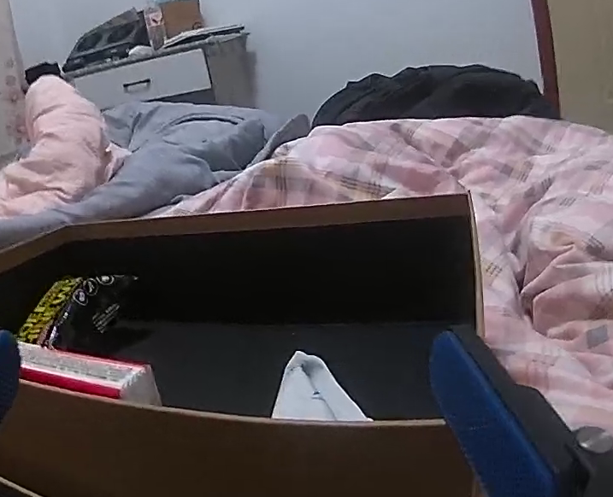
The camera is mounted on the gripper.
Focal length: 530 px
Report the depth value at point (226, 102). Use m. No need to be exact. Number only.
1.70

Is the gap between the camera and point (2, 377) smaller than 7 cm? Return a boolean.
false

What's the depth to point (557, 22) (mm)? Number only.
1619

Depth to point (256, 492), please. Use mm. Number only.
121

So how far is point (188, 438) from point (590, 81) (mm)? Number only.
2006

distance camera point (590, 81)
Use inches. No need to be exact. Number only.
66

